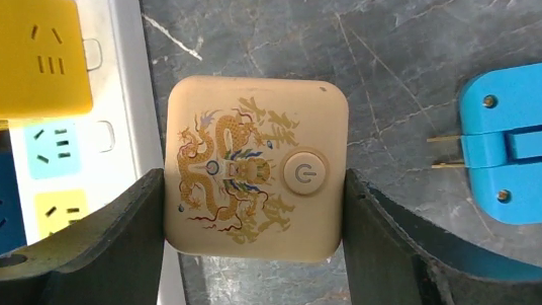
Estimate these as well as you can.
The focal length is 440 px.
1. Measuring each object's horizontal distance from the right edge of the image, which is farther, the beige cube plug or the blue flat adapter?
The beige cube plug
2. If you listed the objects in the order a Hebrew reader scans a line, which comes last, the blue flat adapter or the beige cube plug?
The beige cube plug
